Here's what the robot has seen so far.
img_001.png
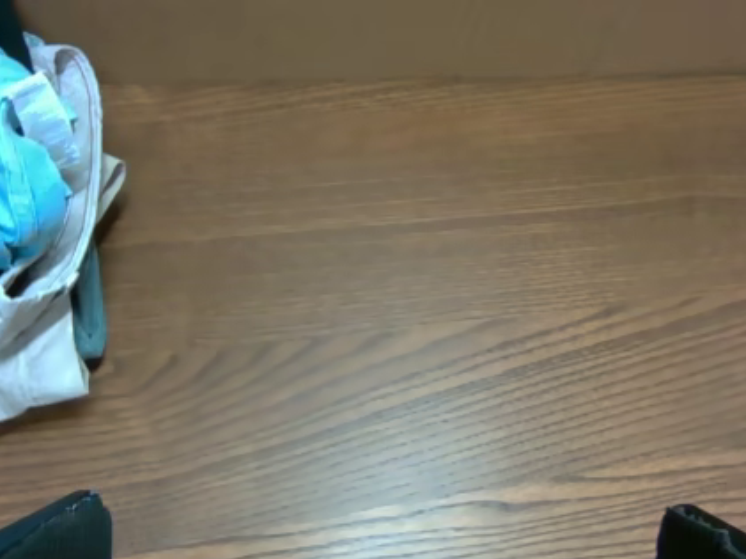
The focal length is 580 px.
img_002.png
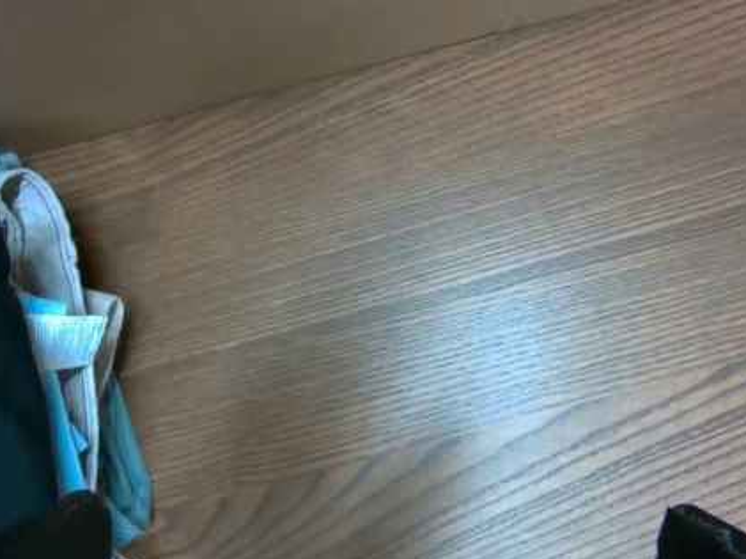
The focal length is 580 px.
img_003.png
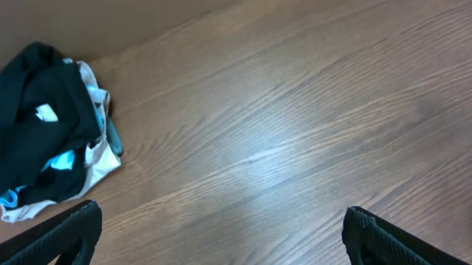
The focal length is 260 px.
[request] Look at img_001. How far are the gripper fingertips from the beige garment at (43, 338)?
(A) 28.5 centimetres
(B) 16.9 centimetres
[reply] (A) 28.5 centimetres
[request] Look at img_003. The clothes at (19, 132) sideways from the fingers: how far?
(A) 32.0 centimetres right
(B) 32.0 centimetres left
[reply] (B) 32.0 centimetres left
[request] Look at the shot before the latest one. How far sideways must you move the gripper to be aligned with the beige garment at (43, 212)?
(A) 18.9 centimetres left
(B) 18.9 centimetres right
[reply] (A) 18.9 centimetres left
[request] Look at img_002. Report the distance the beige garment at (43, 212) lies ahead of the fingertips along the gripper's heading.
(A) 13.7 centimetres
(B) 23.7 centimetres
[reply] (B) 23.7 centimetres
